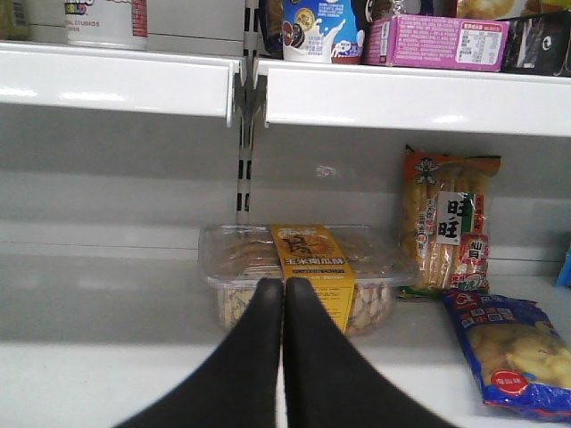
Find the distance between the pink box @ (405, 40) and the camera. Answer in inches. Roughly is fine. about 12 inches
To grab the pink box @ (405, 40), do I steer left or right? right
